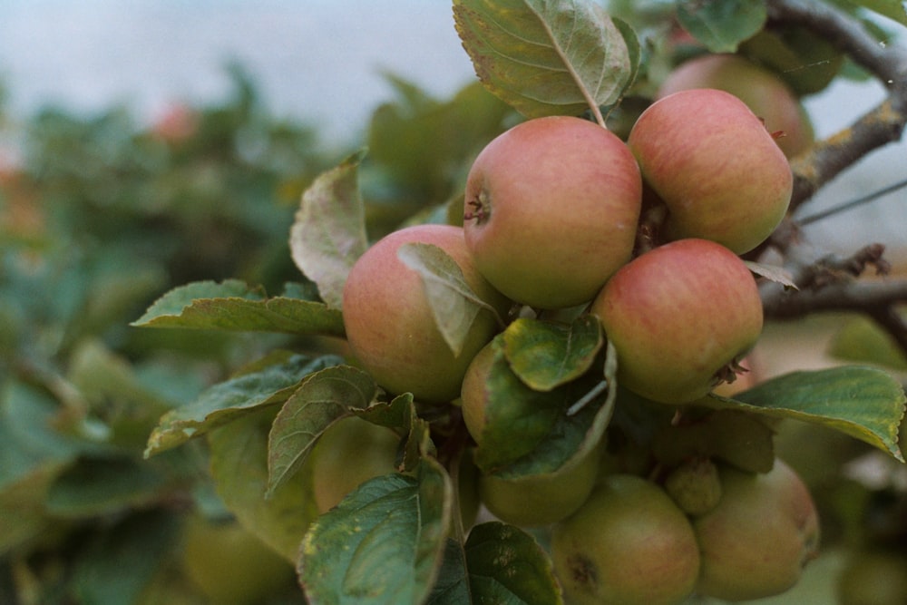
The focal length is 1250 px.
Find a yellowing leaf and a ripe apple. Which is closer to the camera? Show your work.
Yellowing leaf: at (329, 230), depth ≈ 53.4 cm
Ripe apple: at (552, 210), depth ≈ 42.2 cm
Depths: 42.2 < 53.4
Closer: ripe apple
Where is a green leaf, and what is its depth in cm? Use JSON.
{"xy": [238, 310], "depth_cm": 47.9}
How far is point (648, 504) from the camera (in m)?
0.48
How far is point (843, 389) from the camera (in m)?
0.47
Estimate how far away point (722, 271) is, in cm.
41.9
